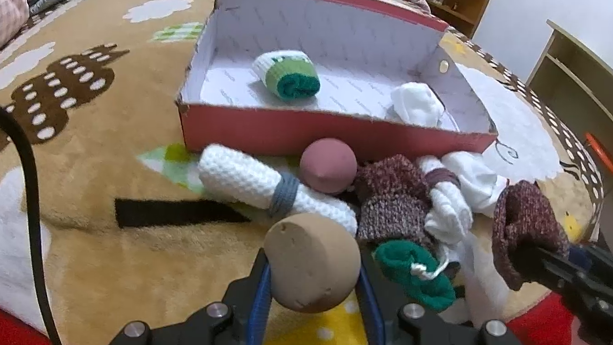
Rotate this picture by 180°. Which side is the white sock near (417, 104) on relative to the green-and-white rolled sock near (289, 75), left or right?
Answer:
left
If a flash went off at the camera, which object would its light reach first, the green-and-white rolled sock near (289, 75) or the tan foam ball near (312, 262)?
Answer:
the tan foam ball
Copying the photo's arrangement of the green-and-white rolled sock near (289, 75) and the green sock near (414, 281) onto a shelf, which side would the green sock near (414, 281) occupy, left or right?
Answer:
right
